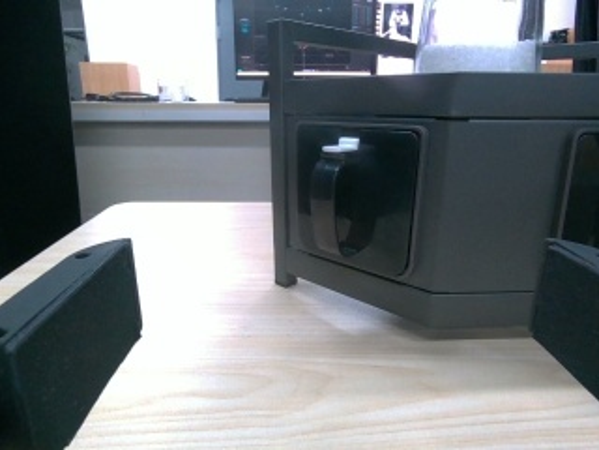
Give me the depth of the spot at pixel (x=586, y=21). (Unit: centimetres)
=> 156.3
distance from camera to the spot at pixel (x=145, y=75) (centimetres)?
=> 381.2
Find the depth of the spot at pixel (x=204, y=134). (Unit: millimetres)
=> 1585
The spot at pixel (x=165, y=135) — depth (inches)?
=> 62.2
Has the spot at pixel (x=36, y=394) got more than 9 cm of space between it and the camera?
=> No
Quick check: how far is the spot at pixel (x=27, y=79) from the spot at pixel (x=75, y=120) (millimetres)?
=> 343
